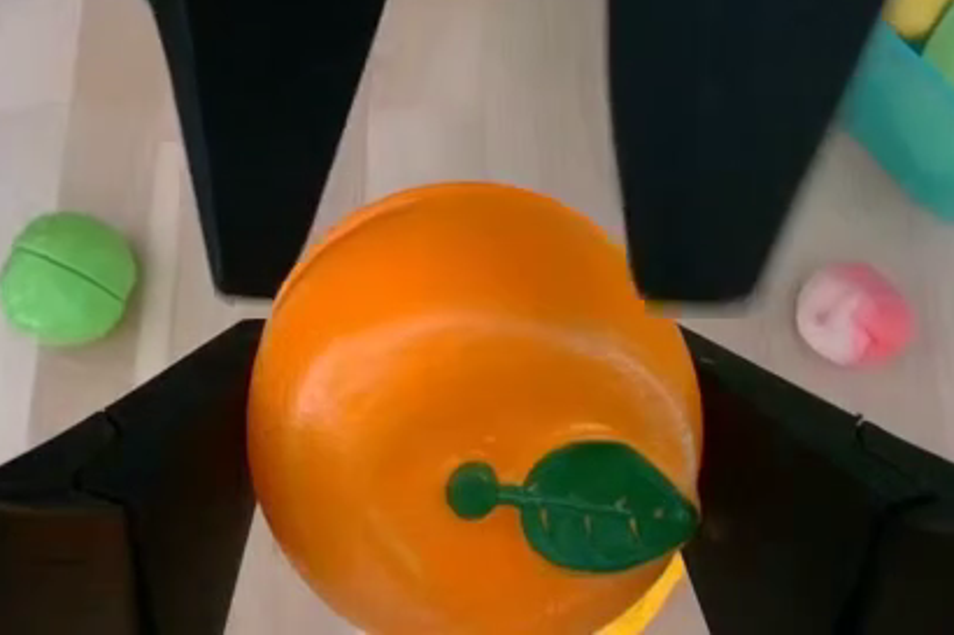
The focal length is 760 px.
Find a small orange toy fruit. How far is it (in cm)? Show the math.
Pixel: (468, 377)
Endpoints: (250, 408), (701, 408)
Span in the image = 701 - 250 = 451 px
True span ~ 4.7 cm
Depth = focal length * true span / span in the image = 760 * 4.7 / 451 = 7.9 cm
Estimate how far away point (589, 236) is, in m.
0.085
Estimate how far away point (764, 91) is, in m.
0.056
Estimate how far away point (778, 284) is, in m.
0.251
